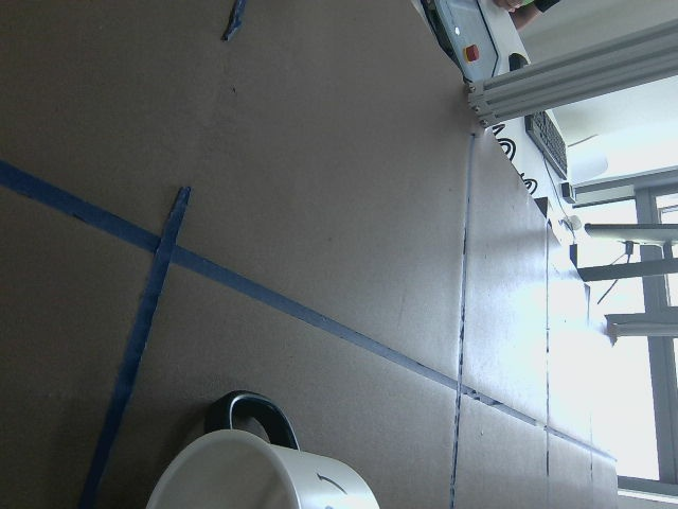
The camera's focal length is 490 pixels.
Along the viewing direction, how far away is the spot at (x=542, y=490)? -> About 30.4 in from the camera.
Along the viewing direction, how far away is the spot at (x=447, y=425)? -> About 20.5 in from the camera.
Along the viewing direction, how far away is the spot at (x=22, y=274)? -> About 8.1 in from the camera.
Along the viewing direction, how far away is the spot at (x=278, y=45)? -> About 14.1 in from the camera.
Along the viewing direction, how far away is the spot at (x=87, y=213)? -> About 9.1 in from the camera.
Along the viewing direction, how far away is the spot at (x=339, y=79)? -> About 16.5 in from the camera.
